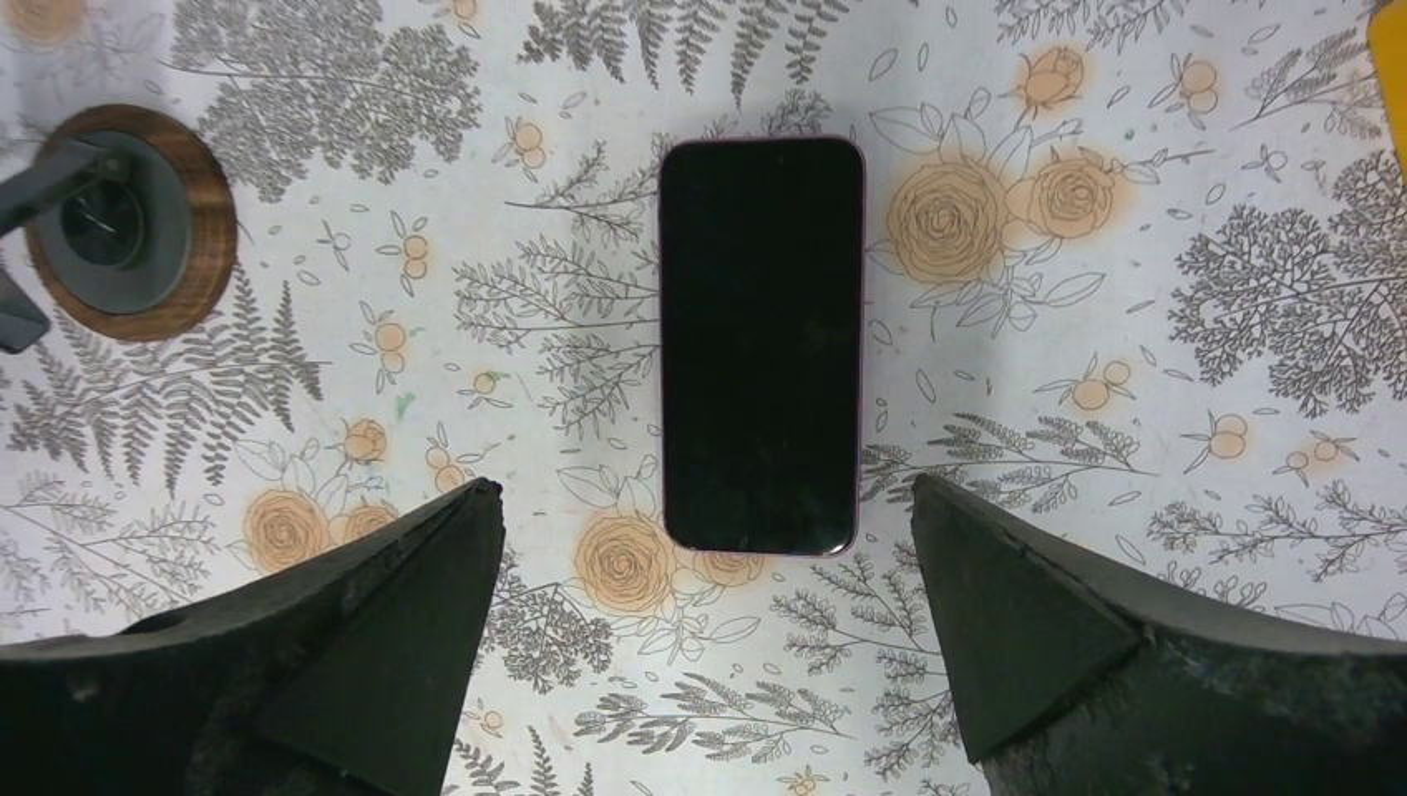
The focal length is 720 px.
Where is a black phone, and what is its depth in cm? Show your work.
Location: (759, 198)
Endpoints: (761, 140), (761, 551)
Size in the image = 551 - 140 = 411 px
Physical size ≈ 14.4 cm
Distance = focal length × physical size / size in the image = 720 × 14.4 / 411 = 25.2 cm
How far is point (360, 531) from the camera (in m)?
0.294
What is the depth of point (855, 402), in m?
0.250
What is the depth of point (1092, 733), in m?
0.079
